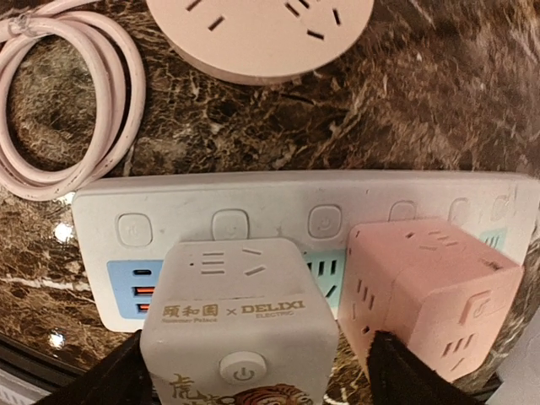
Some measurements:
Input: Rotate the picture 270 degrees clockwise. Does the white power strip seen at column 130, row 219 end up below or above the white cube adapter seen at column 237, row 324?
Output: Below
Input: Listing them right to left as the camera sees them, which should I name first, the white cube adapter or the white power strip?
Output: The white cube adapter
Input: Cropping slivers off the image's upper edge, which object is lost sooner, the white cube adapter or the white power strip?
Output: The white power strip
